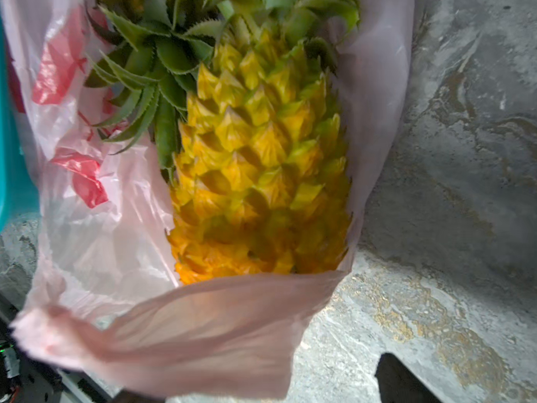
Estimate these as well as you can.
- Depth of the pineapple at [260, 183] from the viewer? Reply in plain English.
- About 10.3 cm.
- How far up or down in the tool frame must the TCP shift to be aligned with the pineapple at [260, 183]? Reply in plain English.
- Move 5.5 cm up.
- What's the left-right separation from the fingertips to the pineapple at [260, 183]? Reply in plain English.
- 0.7 cm left, more or less.
